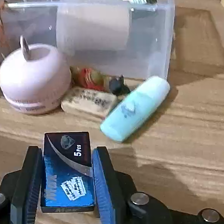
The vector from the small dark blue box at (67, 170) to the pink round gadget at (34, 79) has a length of 0.084 m.
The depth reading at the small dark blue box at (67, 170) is 0.113 m.
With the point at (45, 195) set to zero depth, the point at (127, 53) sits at 0.094 m.
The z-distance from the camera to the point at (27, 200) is 0.074 m.
